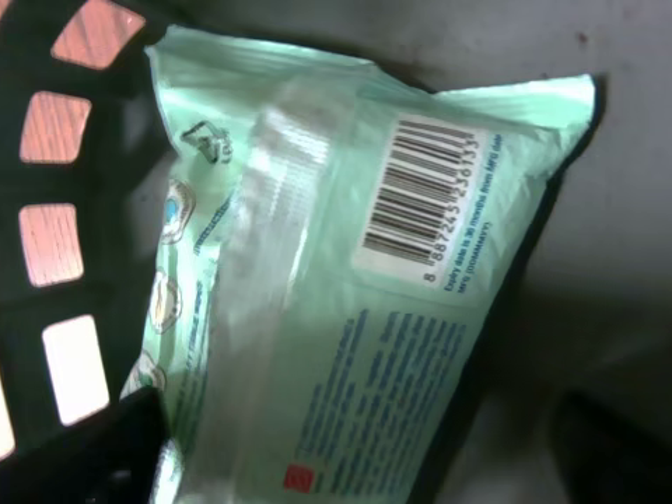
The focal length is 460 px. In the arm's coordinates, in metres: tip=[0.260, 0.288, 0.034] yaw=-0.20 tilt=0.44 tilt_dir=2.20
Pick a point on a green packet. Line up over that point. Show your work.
Green packet: at (359, 182)
Where the gripper would land: (353, 413)
Error right in the image ≈ 0.004 m
Error up in the image ≈ 0.048 m
Image right, in the arm's axes = (cos(yaw), sin(yaw)) = (cos(-0.20), sin(-0.20)) = (0.980, -0.199)
Image up, in the arm's axes = (-sin(yaw), cos(yaw)) = (0.199, 0.980)
Move = error right * image right + error up * image up = 0.004 * (0.980, -0.199) + 0.048 * (0.199, 0.980) = (0.013, 0.046) m
Goal = tip + move = (0.260, 0.288) + (0.013, 0.046) = (0.273, 0.334) m
Length of the move = sqrt(0.013^2 + 0.046^2) = 0.048 m
Already lined up (within 0.02 m)? 0.048 >= 0.02, so no
